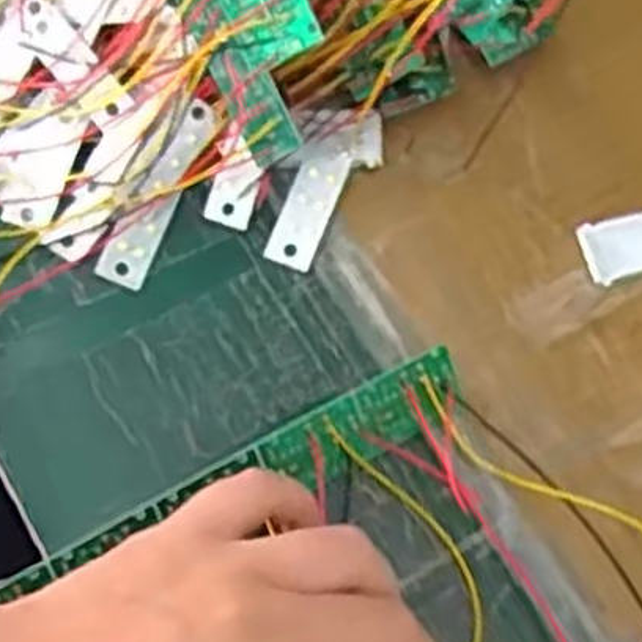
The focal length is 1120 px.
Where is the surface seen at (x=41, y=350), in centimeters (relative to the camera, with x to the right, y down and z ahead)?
(-9.3, 1.0, 36.8)

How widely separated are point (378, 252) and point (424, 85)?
0.061m

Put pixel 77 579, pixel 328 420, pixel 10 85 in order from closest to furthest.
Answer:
pixel 77 579 → pixel 328 420 → pixel 10 85

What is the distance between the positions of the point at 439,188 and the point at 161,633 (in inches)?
7.51

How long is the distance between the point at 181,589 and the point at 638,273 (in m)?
0.199

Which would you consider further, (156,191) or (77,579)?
(156,191)

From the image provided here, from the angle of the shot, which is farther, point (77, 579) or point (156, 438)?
point (156, 438)

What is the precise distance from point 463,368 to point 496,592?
0.071 metres

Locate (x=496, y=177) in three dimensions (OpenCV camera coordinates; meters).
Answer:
(0.061, -0.051, 0.401)

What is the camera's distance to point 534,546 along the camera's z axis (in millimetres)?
361

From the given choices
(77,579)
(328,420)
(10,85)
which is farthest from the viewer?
(10,85)

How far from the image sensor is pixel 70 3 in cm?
38.1

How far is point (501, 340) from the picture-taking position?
1.259ft

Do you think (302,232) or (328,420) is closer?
(328,420)

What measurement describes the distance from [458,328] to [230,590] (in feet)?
0.446

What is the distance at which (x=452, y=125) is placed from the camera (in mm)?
404

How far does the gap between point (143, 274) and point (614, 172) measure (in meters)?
0.170

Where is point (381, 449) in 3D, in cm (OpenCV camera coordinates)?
(1.9, 4.1, 36.1)

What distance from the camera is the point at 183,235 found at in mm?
387

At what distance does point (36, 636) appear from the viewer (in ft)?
0.923

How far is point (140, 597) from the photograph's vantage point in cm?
28.8

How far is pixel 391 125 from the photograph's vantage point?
0.397 meters

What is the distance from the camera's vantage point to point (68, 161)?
384mm
